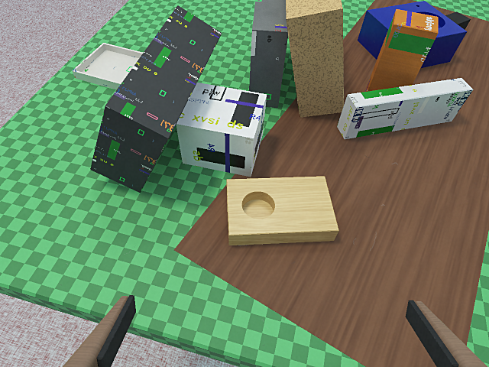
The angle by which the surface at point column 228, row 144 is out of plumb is 0°.
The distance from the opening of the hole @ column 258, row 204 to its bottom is 12 millimetres.
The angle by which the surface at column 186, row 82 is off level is 26°.
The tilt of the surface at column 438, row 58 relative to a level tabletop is 90°.
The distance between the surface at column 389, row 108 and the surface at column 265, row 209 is 155 millimetres.
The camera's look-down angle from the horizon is 53°.
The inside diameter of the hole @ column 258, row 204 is 26 millimetres.
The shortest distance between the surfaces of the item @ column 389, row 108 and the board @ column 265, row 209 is 67 millimetres.
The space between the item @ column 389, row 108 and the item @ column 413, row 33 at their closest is 7 millimetres.
